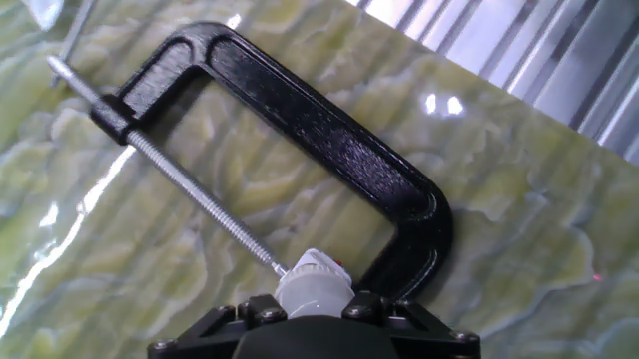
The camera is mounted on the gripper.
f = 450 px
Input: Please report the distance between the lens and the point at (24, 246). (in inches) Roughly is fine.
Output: about 15 inches
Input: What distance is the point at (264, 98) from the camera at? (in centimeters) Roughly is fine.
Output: about 37 centimeters
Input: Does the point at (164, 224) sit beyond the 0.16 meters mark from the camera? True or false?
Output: true
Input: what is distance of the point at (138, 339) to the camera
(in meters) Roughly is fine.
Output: about 0.37 meters
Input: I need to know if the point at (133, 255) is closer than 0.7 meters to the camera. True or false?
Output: true
